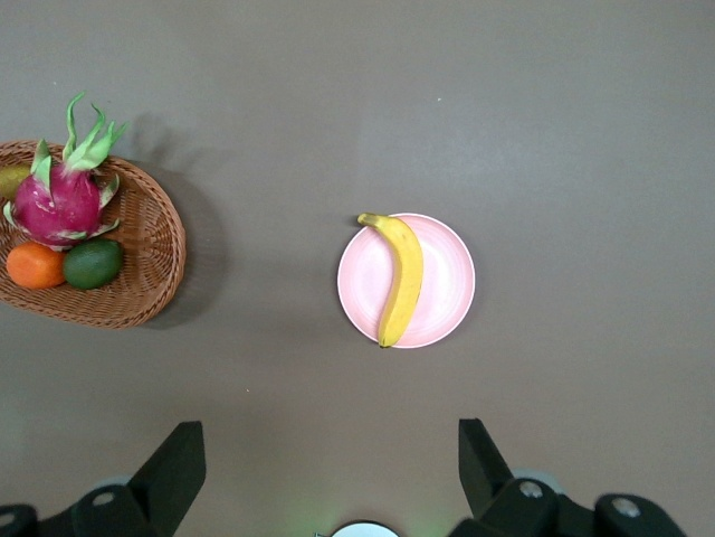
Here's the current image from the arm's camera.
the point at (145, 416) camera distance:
27.7in
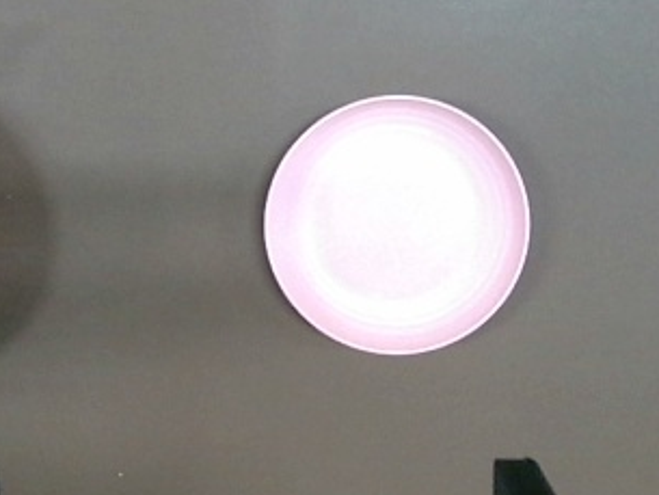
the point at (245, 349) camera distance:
26.5in
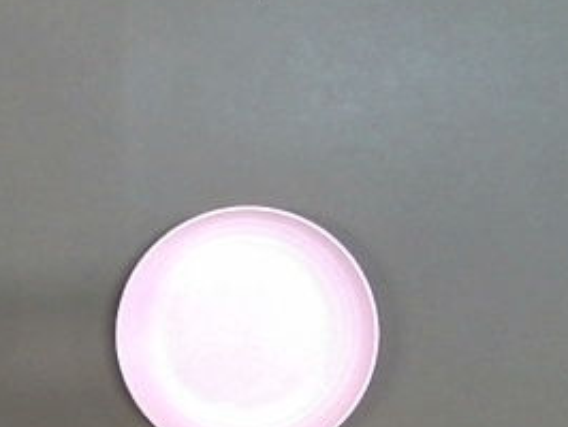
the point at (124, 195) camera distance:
24.6in
